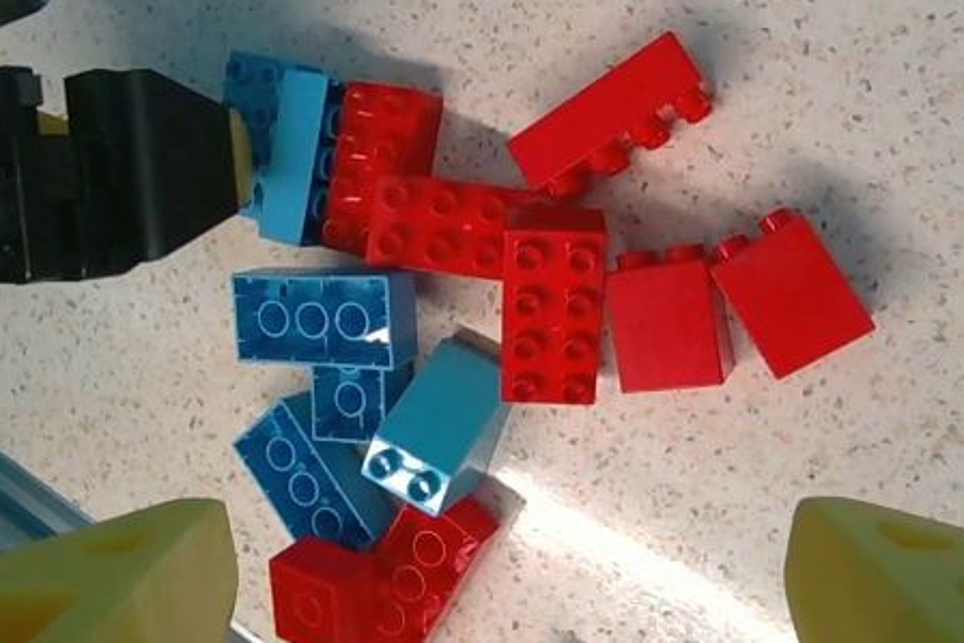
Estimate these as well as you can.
From the camera's view, which side of the red block @ (801, 312) faces away from the red lego @ (551, 244), right or left, so a sideways reach there won't hit the red lego @ (551, 244)? -> right
To shift a digital zoom from framing the red lego @ (551, 244) to framing the red block @ (801, 312), which horizontal direction must the view pan in the image, left or right? -> right
If the photo is revealed on screen with an upward wipe, which of the red block @ (801, 312) or the light blue block @ (433, 448) shows up first? -> the light blue block
